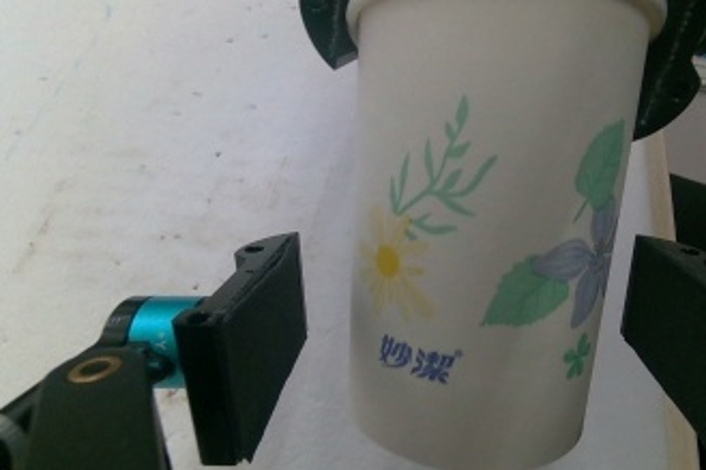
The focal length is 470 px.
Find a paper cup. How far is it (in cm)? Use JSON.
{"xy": [501, 80], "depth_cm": 6.2}
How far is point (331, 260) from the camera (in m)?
0.192
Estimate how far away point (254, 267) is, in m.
0.085
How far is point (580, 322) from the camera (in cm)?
7.4
